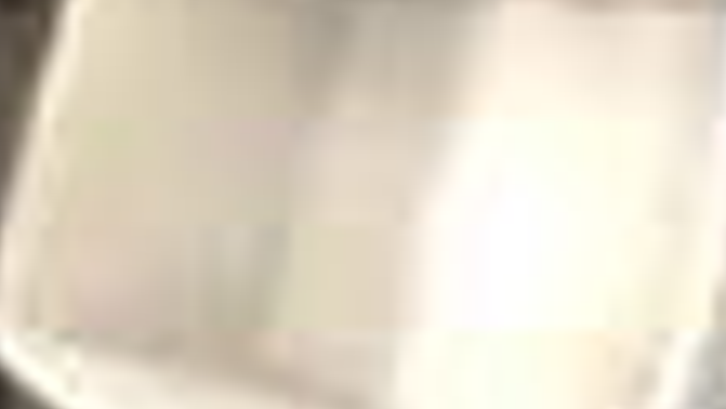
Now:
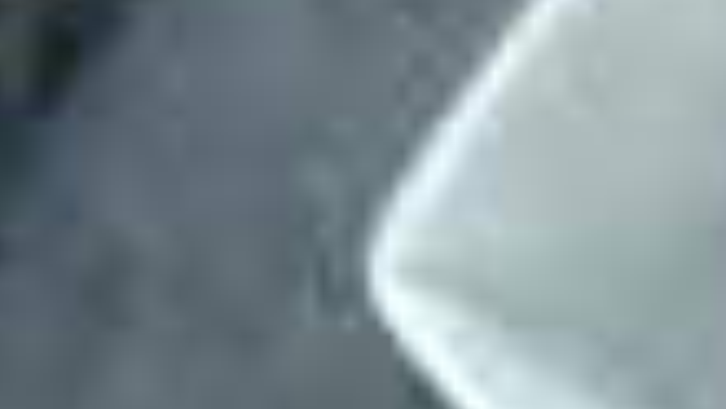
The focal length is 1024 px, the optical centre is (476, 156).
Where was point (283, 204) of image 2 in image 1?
out of view
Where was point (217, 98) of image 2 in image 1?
hidden
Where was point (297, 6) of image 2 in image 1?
hidden
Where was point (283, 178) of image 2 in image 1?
out of view
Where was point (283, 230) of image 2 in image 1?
out of view
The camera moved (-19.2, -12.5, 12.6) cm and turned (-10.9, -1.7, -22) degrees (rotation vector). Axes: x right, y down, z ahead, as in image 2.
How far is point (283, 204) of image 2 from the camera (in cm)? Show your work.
Match in image 1: out of view, so can't triangulate
Depth by eye ≈ 164.5 cm
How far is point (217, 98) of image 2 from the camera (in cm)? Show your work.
Match in image 1: hidden, so can't triangulate
Depth by eye ≈ 180.5 cm
